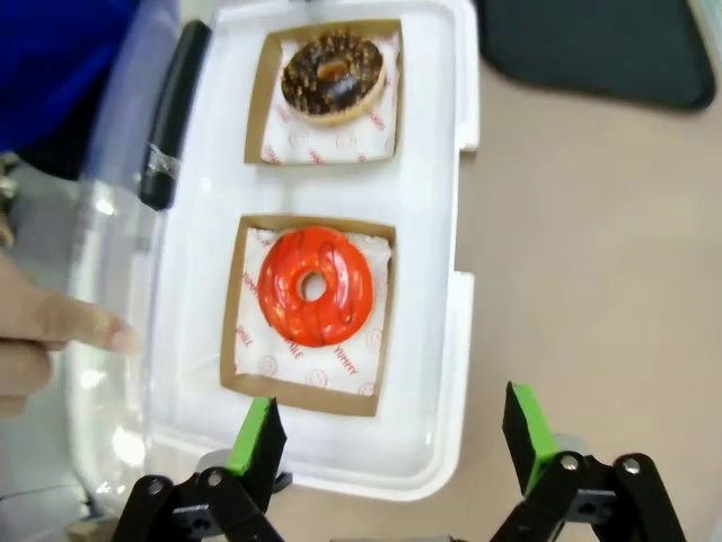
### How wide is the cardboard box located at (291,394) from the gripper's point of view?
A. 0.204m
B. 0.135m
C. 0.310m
B. 0.135m

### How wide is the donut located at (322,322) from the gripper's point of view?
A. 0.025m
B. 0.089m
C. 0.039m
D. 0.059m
B. 0.089m

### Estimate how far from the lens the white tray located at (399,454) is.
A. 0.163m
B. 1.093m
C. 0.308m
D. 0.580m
C. 0.308m

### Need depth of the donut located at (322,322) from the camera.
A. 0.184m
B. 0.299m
B. 0.299m

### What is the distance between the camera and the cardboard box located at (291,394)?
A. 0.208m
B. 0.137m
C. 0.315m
C. 0.315m

